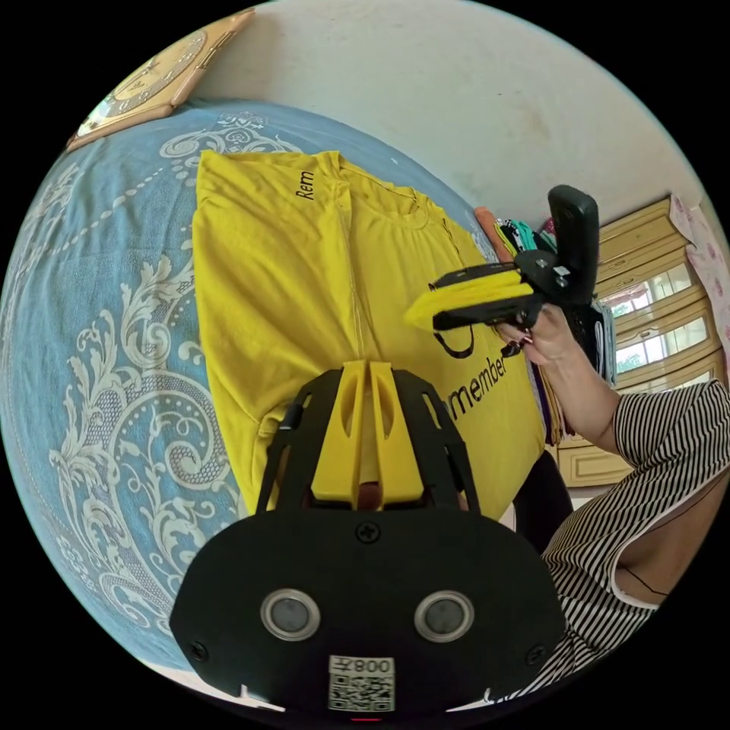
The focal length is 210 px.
> Say how far the spot at pixel column 246, row 212 is from the spot at pixel column 267, row 439. (Unit: inches) Number only.
9.5
> Range to the spot at pixel column 280, row 188 in inches? Number only.
8.3
> Which one is farther, camera-wise: the spot at pixel column 312, row 363 or the spot at pixel column 267, row 439?
spot at pixel column 312, row 363
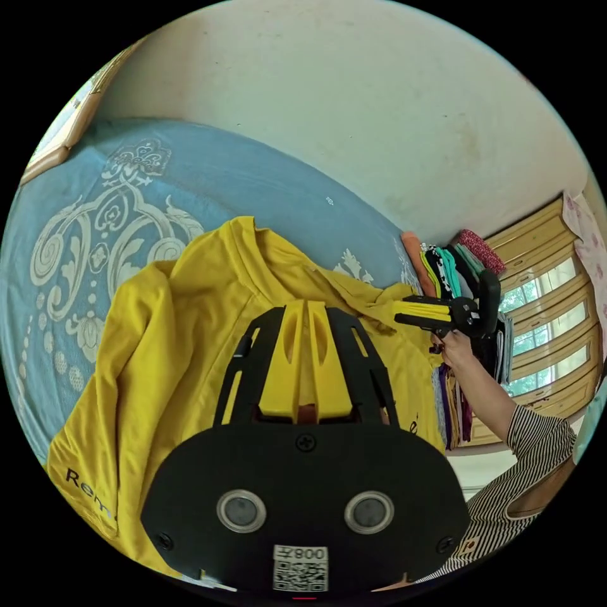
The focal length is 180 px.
> Say how far the spot at pixel column 173, row 231 is from the spot at pixel column 189, row 407. (Unit: inches) Number only.
7.6
> Range to the spot at pixel column 173, row 231 in inches? Number only.
6.5
> Which one is farther, camera-wise: the spot at pixel column 267, row 165 or the spot at pixel column 387, row 159?
spot at pixel column 387, row 159
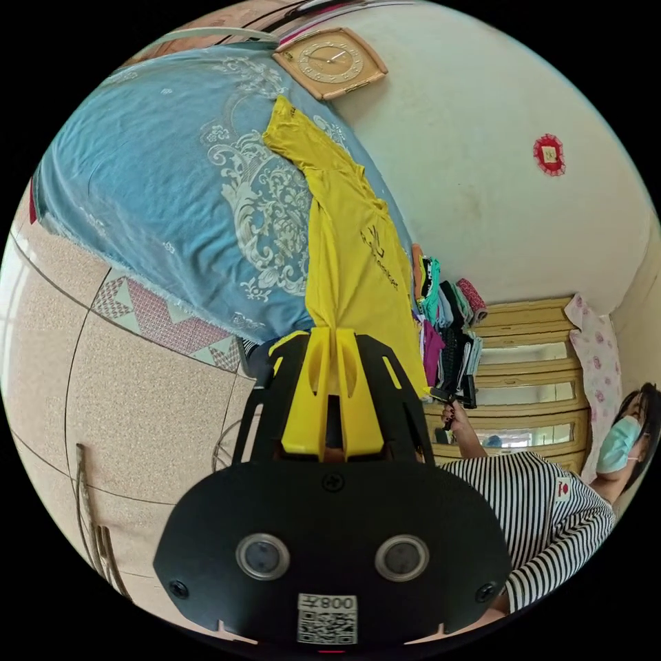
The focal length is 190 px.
> Say how far the spot at pixel column 284, row 179 is from the spot at pixel column 436, row 199. (Unit: inches) Number only.
43.6
> Range to the spot at pixel column 436, row 199 in inches? Number only.
37.4
> Which one is farther, camera-wise: the spot at pixel column 212, row 221 or the spot at pixel column 280, row 255?
spot at pixel column 280, row 255
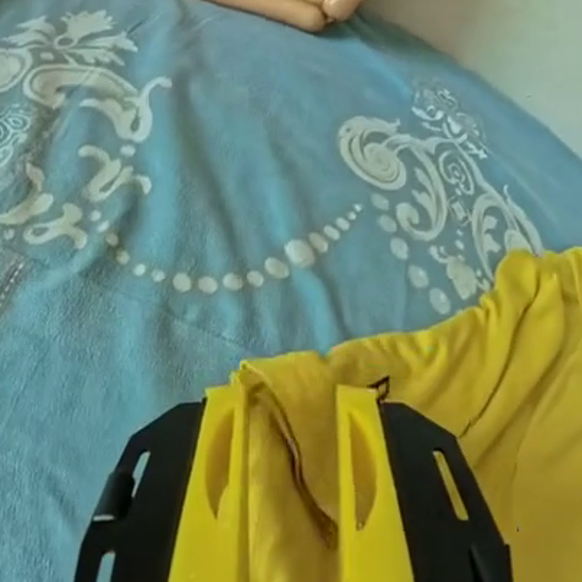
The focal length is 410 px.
> Say how far the spot at pixel column 184, row 45 is from the spot at pixel column 64, row 571. (Unit: inches) Number only.
17.9
> Range to the spot at pixel column 64, row 571 in inches? Number only.
5.9
> Which one is farther, camera-wise: the spot at pixel column 184, row 45 or the spot at pixel column 419, row 543?
spot at pixel column 184, row 45
